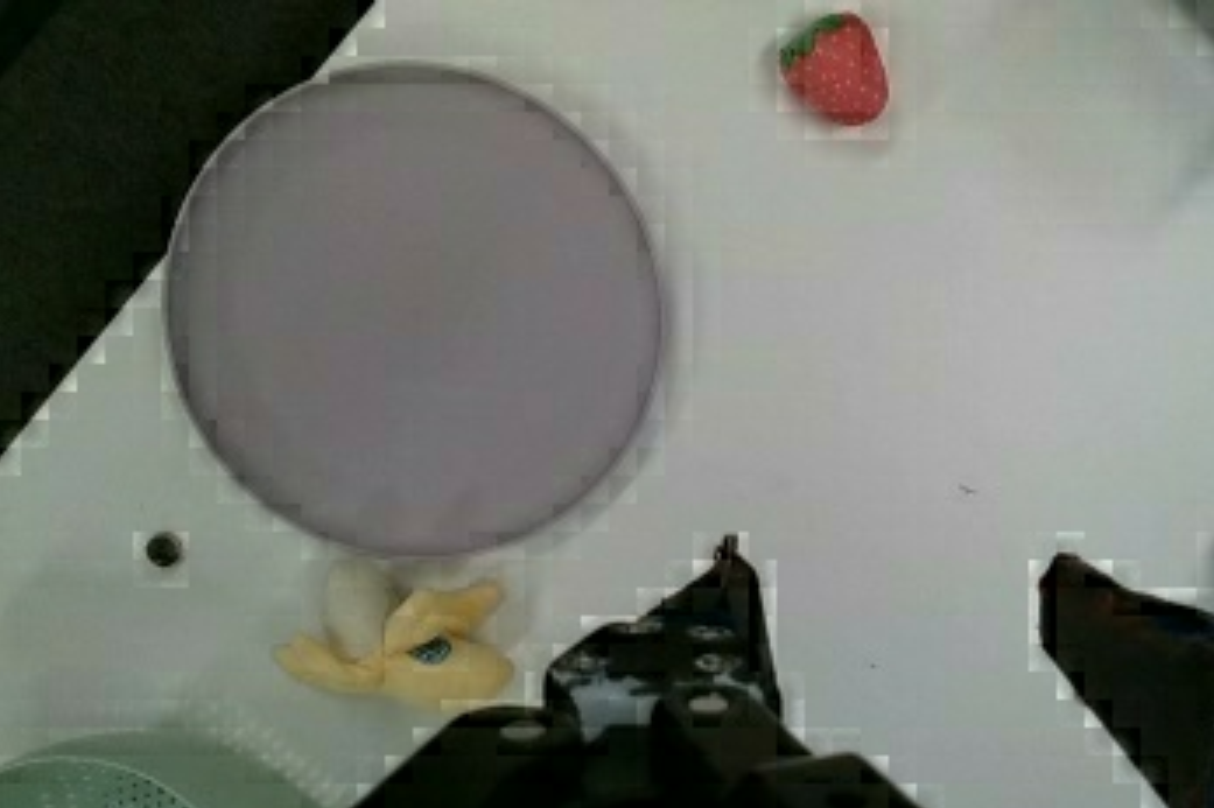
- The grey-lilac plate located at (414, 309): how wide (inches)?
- Best guess: 8.7 in.
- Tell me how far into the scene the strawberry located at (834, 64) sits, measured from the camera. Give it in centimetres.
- Around 49.6 cm.
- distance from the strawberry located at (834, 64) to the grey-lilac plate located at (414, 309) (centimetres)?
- About 22.2 cm, straight-line.
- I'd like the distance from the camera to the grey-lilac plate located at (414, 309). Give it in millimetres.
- Roughly 490 mm.
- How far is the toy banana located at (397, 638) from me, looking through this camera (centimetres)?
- Maybe 49.5 cm.
